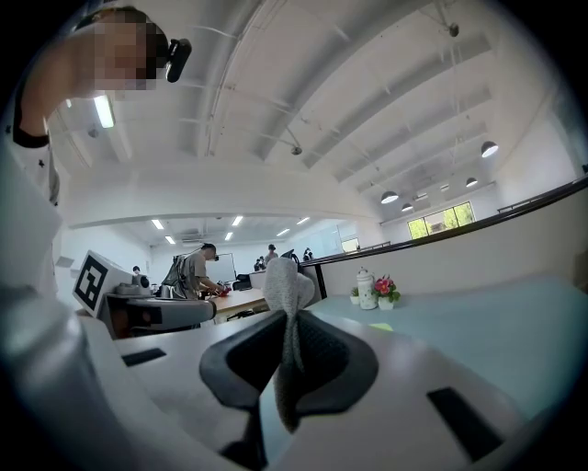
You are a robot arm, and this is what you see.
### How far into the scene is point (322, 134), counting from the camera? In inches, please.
109.4 in or so.

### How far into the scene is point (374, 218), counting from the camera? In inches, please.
226.8 in or so.

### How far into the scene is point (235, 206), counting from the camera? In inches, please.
94.7 in or so.

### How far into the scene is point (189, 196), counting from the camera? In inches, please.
76.9 in or so.

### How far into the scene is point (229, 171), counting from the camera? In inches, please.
96.2 in or so.

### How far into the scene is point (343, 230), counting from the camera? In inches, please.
216.3 in or so.

